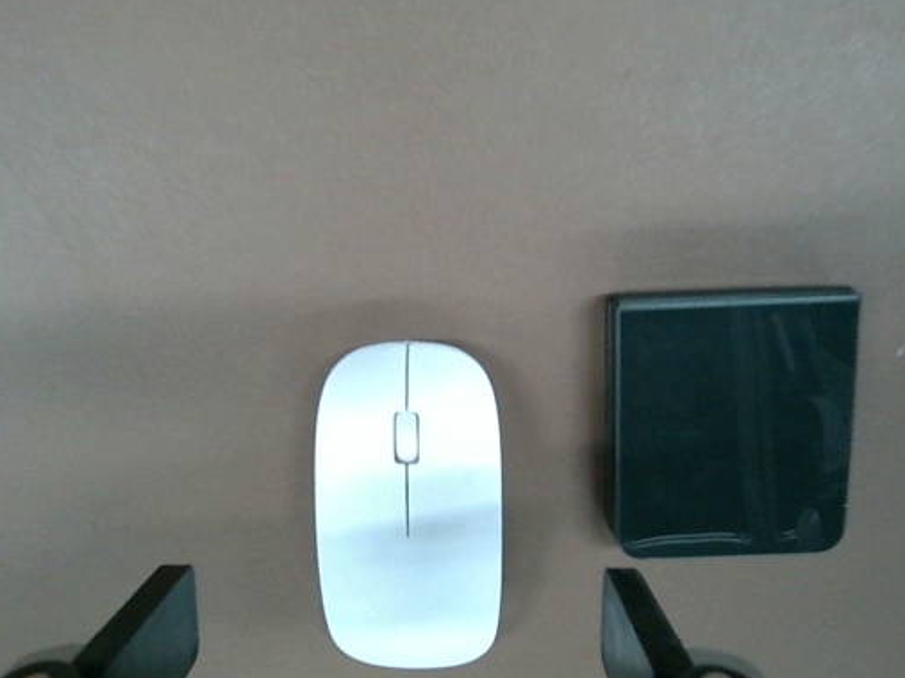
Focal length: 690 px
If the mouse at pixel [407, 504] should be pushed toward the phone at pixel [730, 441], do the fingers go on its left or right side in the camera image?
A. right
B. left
B. left

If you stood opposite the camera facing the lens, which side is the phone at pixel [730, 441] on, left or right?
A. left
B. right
A. left

